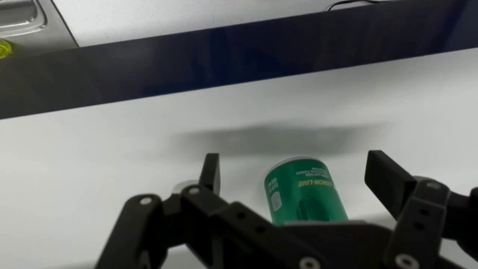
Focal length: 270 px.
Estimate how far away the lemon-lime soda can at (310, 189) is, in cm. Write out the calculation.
True span ≈ 5.5 cm
Endpoints: (265, 192), (335, 188)
Apparent span = √((335 − 265)² + (192 − 188)²) = 70 px
Distance from the camera = focal length × true span ÷ apparent span = 270 × 5.5 ÷ 70 = 21.2 cm
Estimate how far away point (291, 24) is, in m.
0.20
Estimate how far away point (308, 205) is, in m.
0.19
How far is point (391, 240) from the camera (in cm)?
7.6
